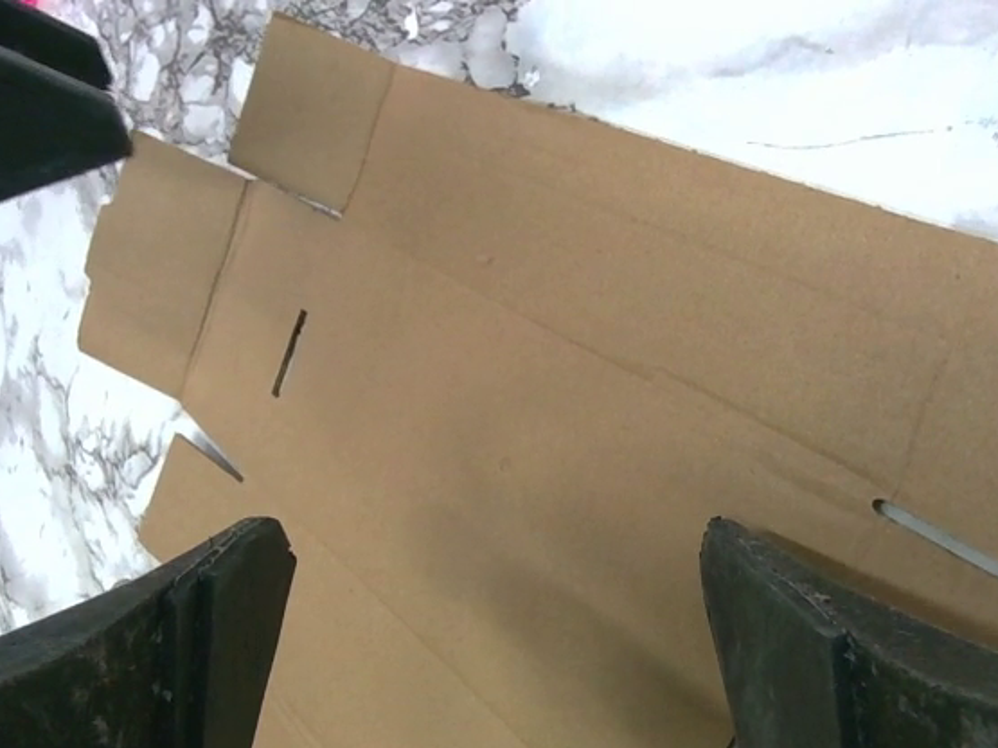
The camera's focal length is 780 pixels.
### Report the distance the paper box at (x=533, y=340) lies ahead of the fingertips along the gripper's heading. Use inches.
Roughly 2.4 inches

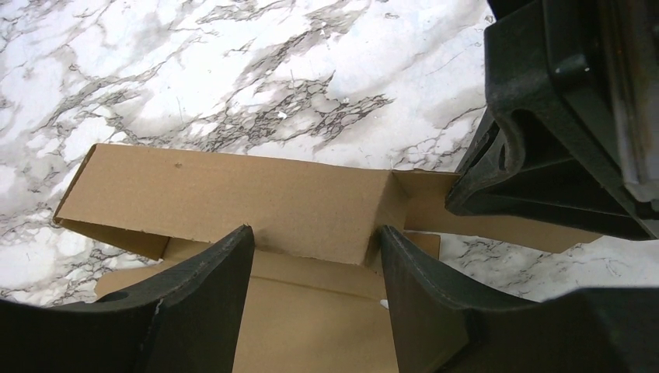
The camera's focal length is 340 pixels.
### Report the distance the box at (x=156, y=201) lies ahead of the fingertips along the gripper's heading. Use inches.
Roughly 0.9 inches

